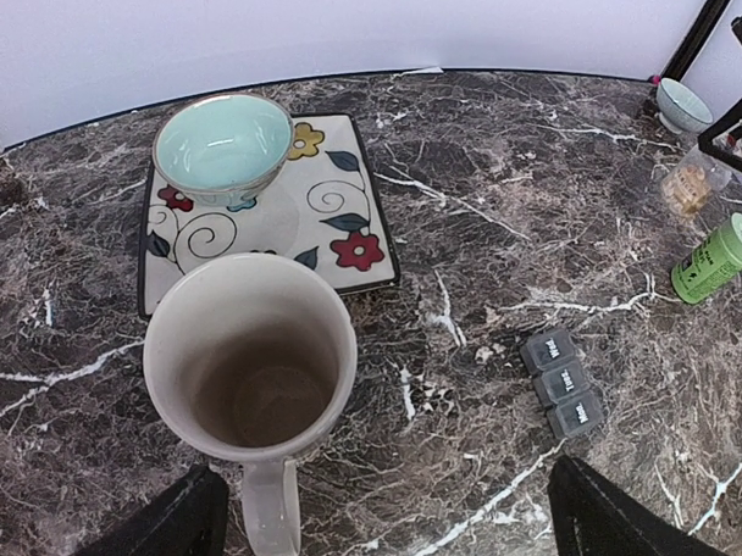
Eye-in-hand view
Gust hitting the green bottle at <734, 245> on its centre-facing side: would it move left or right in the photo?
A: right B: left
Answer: A
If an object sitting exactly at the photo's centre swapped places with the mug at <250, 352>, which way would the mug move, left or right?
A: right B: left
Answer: A
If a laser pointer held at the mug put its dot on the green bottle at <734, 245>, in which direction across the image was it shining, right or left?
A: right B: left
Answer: A
